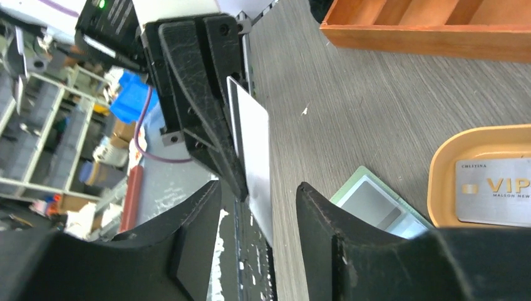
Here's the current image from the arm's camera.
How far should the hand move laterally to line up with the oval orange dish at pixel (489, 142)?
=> Right: 0.20 meters.
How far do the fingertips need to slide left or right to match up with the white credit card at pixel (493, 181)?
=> Right: 0.20 meters.
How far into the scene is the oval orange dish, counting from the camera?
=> 0.24 meters.
